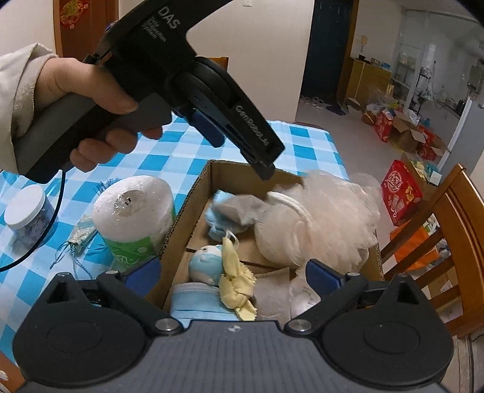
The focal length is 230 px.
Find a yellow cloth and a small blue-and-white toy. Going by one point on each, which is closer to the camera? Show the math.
Yellow cloth: pixel (236, 287), depth ≈ 21.6 cm
Small blue-and-white toy: pixel (206, 263), depth ≈ 24.1 cm
Compare the depths: 21.6 < 24.1
Answer: yellow cloth
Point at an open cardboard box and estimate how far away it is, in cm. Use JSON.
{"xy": [194, 196], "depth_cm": 30.1}
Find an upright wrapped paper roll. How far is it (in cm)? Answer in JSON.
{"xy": [133, 212], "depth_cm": 23.1}
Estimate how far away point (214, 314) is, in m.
0.203
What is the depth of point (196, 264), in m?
0.243
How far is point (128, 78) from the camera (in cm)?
11.0
